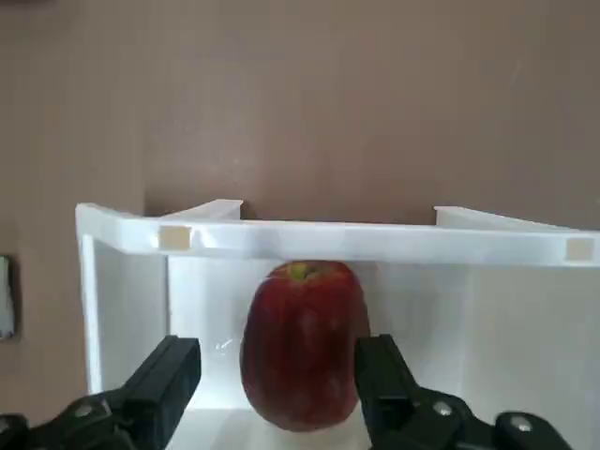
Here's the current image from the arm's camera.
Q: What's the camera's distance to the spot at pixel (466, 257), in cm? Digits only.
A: 11.7
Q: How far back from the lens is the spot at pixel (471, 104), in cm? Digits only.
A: 21.7
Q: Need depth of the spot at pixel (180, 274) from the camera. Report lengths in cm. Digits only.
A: 22.9
